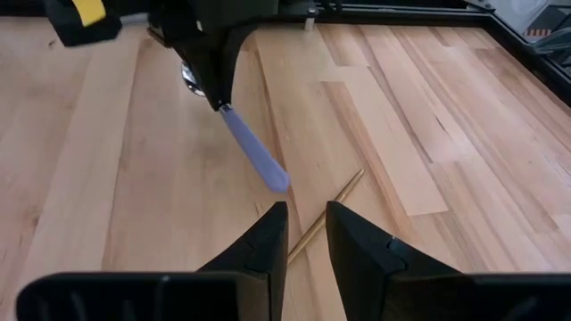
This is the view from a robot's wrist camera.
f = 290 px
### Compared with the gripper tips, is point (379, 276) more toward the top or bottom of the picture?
Bottom.

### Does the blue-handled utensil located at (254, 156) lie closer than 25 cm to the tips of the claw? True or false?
True.

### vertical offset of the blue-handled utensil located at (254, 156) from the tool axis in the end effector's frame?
2.1 cm down.

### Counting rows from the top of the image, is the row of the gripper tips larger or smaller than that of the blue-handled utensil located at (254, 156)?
Larger.

